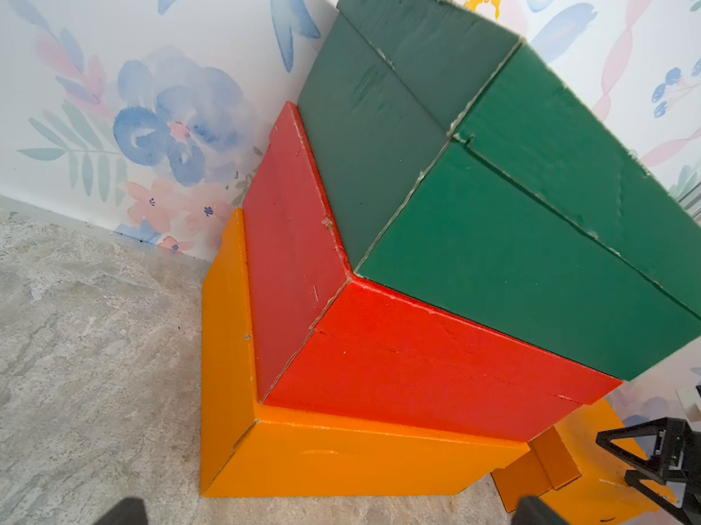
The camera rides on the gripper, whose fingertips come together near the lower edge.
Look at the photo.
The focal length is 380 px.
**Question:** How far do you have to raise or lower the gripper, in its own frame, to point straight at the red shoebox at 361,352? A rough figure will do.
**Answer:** 2 inches down

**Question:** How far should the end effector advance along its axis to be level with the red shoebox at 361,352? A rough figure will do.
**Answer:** 6 inches

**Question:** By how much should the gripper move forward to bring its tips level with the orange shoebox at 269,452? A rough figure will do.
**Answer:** 6 inches

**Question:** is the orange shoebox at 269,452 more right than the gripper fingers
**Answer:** No

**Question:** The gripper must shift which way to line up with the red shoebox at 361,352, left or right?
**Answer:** Right

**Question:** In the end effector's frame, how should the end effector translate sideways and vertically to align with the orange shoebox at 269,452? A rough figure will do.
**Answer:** 2 inches to the left / 6 inches down

